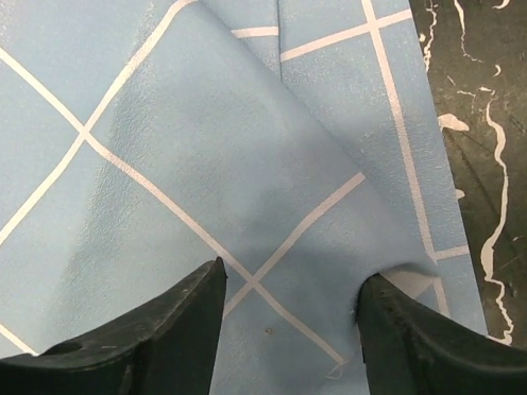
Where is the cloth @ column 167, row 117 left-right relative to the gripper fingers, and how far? left 43 millimeters
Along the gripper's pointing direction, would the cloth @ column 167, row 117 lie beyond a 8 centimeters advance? no
